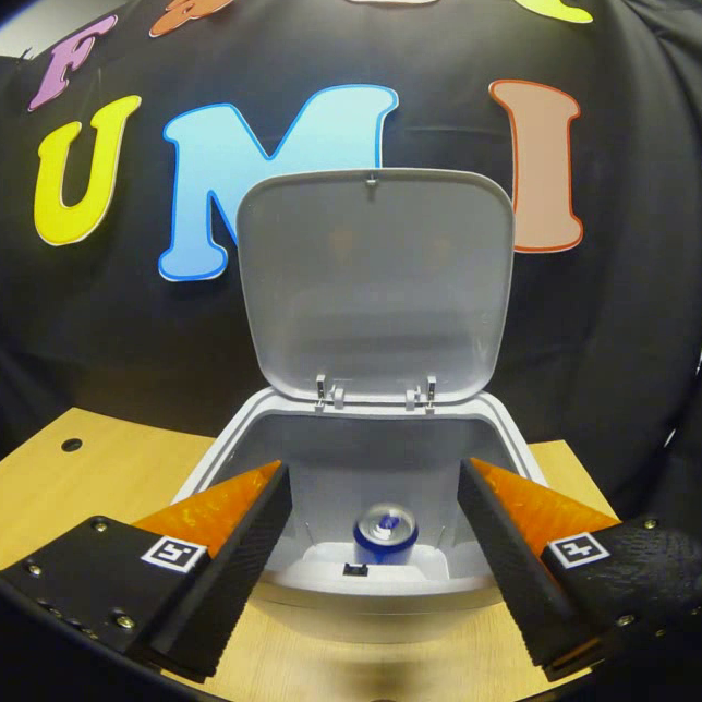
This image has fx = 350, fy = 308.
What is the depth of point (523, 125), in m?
0.382
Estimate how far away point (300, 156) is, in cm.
39.6
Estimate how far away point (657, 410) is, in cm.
45.2
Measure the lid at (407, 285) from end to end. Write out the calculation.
Physical size ≈ 17.9 cm
Edge pixels: (243, 285), (509, 285)
Size in the image = 509 - 243 = 266 px
